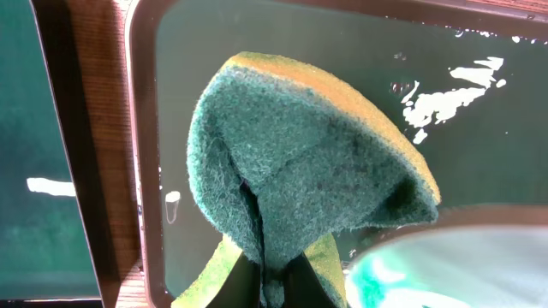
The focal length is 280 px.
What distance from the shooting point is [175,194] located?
0.216m

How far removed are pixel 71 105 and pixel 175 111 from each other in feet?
0.199

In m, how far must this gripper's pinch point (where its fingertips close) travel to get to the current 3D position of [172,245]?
0.170

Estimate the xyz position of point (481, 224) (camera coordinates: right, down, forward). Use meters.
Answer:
(0.189, 0.064, 0.251)

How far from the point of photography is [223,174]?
0.242ft

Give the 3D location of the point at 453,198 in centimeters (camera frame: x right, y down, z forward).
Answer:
(15.6, 3.9, 24.2)

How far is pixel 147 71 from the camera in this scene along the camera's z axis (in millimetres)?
175

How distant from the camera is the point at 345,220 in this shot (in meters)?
0.076

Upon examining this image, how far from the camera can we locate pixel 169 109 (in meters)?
0.188

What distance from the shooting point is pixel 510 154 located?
227 millimetres

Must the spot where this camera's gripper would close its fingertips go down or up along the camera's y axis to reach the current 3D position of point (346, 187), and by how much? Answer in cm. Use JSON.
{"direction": "up", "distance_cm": 2.5}

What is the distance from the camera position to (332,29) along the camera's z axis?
0.176 metres

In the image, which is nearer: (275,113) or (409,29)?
(275,113)

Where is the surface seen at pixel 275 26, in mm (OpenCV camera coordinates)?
(0, -80, 173)

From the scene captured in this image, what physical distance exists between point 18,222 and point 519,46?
39.0 cm

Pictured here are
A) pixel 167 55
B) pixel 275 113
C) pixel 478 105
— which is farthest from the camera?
pixel 478 105

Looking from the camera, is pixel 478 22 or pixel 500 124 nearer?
pixel 478 22

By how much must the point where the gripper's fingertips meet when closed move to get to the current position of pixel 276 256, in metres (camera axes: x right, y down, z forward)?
(0.002, -0.006, -0.019)

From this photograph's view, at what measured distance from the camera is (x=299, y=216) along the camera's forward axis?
7.6cm

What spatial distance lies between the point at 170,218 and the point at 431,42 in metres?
0.231

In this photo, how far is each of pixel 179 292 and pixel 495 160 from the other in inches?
11.85

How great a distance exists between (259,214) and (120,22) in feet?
0.520

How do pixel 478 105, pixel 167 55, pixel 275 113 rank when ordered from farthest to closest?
pixel 478 105 > pixel 167 55 > pixel 275 113

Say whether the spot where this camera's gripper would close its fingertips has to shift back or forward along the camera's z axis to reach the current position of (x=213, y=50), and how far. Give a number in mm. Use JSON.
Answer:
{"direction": "forward", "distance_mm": 80}

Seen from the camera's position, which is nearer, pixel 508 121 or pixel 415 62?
pixel 415 62

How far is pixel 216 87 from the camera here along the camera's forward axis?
66 mm

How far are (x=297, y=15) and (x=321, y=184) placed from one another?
135 mm
